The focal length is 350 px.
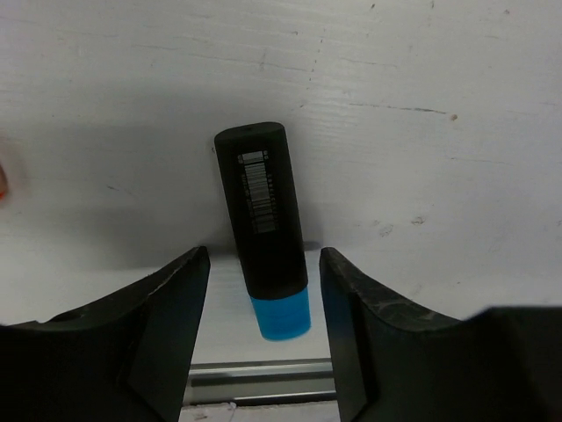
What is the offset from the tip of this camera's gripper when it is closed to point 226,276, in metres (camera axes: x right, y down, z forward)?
(-0.017, 0.012, 0.011)

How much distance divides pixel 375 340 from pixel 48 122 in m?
0.116

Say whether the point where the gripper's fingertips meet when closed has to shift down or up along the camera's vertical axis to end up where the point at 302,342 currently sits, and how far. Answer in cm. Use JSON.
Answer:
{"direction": "down", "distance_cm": 5.8}

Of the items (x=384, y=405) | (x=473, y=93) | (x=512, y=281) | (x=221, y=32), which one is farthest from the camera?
(x=512, y=281)

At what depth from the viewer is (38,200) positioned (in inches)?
4.93

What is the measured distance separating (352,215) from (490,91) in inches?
2.72

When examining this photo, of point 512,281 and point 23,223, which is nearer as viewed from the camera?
point 23,223

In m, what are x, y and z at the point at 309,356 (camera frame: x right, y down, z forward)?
(0.022, 0.087, 0.211)

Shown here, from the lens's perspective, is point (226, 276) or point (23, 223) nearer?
point (23, 223)

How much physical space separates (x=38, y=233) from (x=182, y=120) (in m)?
0.075

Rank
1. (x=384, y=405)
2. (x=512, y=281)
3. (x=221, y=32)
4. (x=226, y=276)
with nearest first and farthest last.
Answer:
(x=384, y=405), (x=221, y=32), (x=226, y=276), (x=512, y=281)

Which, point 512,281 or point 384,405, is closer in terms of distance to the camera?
point 384,405

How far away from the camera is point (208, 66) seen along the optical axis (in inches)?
4.23

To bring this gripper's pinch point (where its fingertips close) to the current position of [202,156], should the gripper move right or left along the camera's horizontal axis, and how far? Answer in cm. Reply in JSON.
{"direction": "left", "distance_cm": 2.1}

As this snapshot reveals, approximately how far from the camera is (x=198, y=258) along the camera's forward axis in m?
0.135

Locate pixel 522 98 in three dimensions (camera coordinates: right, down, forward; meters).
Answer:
(0.094, -0.044, 0.129)

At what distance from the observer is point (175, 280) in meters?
0.105

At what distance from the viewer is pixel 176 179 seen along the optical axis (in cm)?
12.9

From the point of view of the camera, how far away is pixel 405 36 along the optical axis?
4.35 inches

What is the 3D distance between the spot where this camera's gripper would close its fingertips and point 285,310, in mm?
30

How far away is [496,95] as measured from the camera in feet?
0.416

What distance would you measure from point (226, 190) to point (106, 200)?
0.151ft

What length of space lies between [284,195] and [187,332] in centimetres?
5.9

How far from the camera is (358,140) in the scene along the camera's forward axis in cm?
13.0

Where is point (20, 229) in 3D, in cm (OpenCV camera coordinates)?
(-9.8, 0.6, 13.1)

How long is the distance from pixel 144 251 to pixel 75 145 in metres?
0.051

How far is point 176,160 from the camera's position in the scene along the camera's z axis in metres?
0.124
